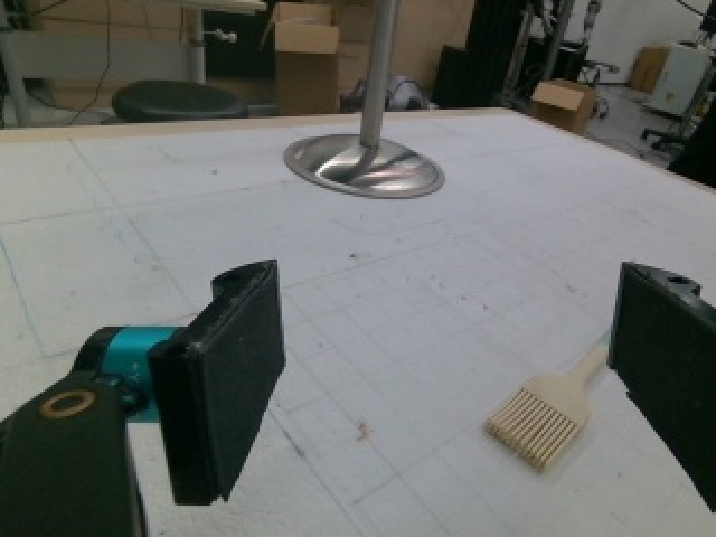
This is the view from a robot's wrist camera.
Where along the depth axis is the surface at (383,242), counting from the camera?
13.2 inches.
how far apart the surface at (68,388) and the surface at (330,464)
5.3 inches.
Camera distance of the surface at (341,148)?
17.9 inches.
